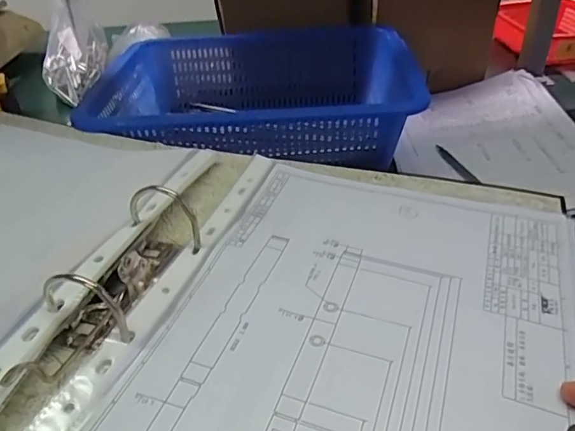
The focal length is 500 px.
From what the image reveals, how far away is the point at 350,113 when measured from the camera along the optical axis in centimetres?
45.2

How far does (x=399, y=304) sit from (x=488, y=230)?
0.312 feet

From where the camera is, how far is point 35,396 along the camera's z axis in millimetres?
242

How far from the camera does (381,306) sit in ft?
0.907

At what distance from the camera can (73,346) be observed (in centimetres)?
26.8

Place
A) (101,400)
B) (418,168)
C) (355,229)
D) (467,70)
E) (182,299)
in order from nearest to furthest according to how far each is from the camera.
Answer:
(101,400), (182,299), (355,229), (418,168), (467,70)

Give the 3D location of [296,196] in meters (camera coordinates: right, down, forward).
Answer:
(0.006, -0.014, 0.363)

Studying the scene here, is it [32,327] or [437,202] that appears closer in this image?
[32,327]

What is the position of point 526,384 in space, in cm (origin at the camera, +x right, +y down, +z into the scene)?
(11.4, 8.1, 23.7)

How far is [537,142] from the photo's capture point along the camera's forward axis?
1.859 ft

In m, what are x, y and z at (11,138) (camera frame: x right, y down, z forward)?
(-0.245, -0.068, 0.439)

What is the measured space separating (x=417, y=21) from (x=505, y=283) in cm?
49.9

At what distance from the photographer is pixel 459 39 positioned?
69.1 centimetres

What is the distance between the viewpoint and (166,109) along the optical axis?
2.157 ft

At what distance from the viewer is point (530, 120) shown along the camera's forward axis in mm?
605

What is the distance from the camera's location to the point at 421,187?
373mm

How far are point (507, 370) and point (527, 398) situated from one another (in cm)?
1.6

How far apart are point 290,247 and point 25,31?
800 millimetres

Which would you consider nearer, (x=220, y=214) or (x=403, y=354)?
(x=403, y=354)

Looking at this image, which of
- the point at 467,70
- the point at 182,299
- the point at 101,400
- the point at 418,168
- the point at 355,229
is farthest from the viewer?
the point at 467,70

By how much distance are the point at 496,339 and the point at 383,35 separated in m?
0.461

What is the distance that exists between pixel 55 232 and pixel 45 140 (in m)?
0.085

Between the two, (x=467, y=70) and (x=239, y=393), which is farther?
(x=467, y=70)
